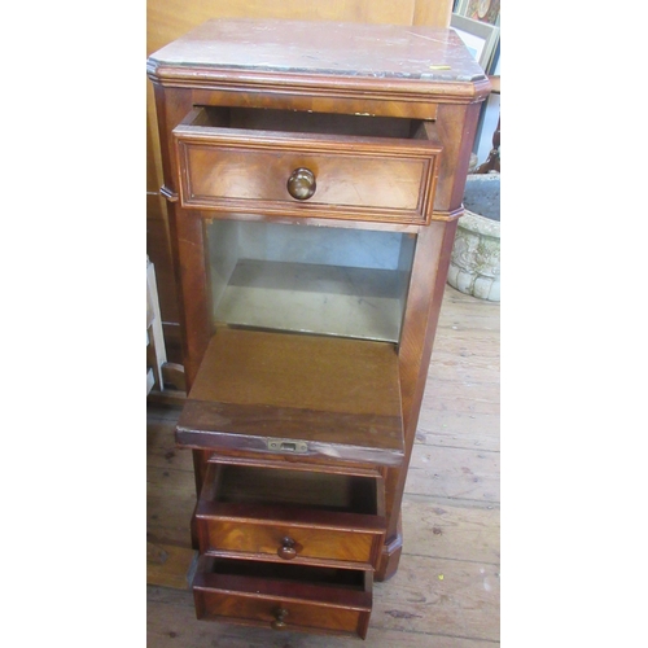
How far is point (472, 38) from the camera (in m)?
2.27
